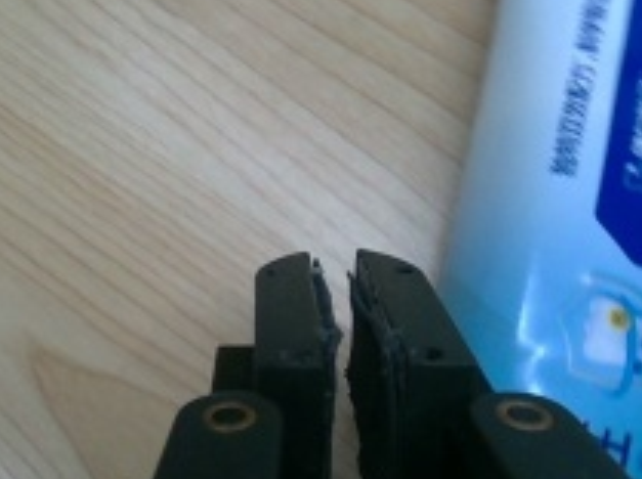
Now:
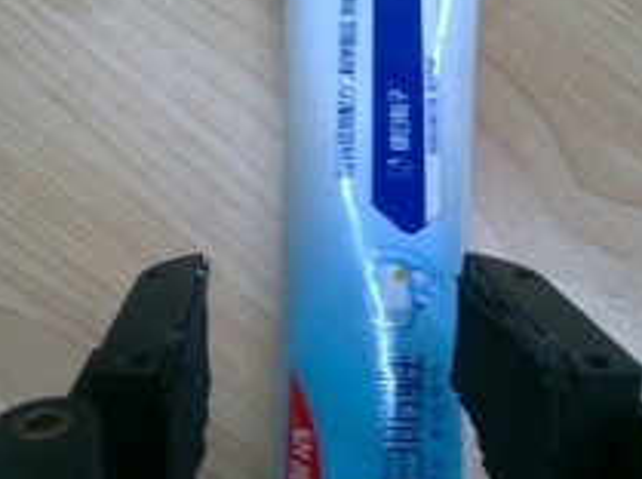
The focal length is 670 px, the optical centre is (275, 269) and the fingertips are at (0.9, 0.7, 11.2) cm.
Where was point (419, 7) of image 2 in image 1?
out of view
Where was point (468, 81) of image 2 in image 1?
out of view
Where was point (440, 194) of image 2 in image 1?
out of view
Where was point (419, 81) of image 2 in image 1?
out of view
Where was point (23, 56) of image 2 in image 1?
[130, 68]
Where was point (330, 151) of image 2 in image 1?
[549, 139]
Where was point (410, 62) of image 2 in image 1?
out of view
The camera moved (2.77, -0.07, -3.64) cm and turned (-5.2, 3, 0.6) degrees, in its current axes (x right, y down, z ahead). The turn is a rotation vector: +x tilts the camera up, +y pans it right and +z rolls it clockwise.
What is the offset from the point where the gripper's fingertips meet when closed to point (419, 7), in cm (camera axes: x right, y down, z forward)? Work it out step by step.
In image 1: out of view, so can't triangulate
Depth ≈ 14.6 cm
Right of the camera = (x - centre x) × depth / focal length = (419 - 275) × 14.6 / 670 = 3.1 cm
Down from the camera = (y - centre y) × depth / focal length = (7 - 269) × 14.6 / 670 = -5.7 cm
Offset = (right, down, depth) - fingertips = (3.1, -5.7, 14.6) - (0.9, 0.7, 11.2) = (2.2, -6.4, 3.4) cm
Is that point where the fingertips would close? no
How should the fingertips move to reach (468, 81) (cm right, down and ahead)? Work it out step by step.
In image 1: out of view, so can't triangulate
Depth ≈ 15.0 cm
Right of the camera = (x - centre x) × depth / focal length = (468 - 275) × 15.0 / 670 = 4.3 cm
Down from the camera = (y - centre y) × depth / focal length = (81 - 269) × 15.0 / 670 = -4.2 cm
Offset = (right, down, depth) - fingertips = (4.3, -4.2, 15.0) - (0.9, 0.7, 11.2) = (3.4, -4.9, 3.8) cm
Is that point where the fingertips would close? no
